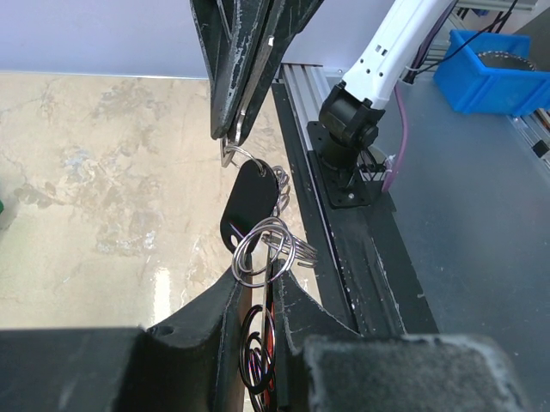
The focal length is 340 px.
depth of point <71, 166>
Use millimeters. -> 514 mm
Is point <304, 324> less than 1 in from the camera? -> no
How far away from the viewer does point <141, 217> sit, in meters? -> 0.485 m
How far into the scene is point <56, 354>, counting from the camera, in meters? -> 0.032 m
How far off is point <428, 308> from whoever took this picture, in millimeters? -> 467 mm
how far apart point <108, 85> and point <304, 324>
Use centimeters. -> 69.9 cm
